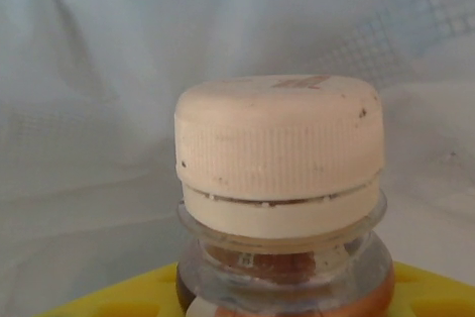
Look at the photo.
From the end effector fingertips to the bottle at [281, 189] it is 4.3 centimetres.
